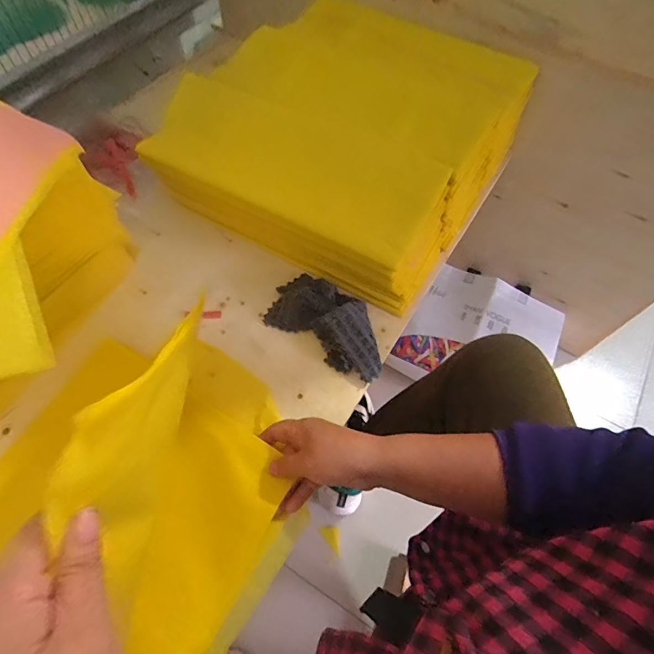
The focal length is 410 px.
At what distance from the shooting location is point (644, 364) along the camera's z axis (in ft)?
3.042

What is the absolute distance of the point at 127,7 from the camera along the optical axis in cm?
68.4

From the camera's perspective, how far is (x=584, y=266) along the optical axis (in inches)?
32.59

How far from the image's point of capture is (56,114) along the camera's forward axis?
68.4 cm

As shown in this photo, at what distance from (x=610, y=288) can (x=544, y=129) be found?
34.8cm

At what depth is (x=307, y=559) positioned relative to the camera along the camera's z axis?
769 mm

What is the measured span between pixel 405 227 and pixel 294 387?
8.68 inches

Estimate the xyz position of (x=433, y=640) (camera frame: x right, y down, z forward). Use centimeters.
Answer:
(5.8, 17.2, 22.6)

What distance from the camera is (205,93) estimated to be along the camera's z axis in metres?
0.515

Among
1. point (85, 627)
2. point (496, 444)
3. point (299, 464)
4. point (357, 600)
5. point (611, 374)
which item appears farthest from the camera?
point (611, 374)

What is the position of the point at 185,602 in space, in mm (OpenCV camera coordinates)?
(-129, 250, 375)

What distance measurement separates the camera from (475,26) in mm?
619

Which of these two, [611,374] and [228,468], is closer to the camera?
[228,468]

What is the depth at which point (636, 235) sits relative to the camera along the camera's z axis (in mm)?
729

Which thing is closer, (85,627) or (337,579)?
(85,627)

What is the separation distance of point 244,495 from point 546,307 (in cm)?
76.9

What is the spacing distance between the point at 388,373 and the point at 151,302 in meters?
0.544

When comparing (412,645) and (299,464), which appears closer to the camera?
(412,645)

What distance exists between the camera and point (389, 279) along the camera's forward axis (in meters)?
0.467

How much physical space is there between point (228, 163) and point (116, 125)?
30.4 cm

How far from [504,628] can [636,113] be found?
75.2 centimetres

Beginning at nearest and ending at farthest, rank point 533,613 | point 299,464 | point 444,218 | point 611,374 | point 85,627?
1. point 85,627
2. point 533,613
3. point 299,464
4. point 444,218
5. point 611,374

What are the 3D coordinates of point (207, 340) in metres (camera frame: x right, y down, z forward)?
(-0.147, 0.017, 0.510)
